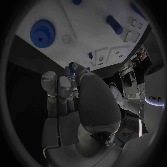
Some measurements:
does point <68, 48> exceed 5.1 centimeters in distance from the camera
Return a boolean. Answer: true
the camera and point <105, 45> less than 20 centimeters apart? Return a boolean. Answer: true
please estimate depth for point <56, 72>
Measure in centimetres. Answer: 23.5
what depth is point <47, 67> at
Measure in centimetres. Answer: 17.5
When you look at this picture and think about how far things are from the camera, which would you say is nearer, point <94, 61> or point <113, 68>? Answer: point <94, 61>
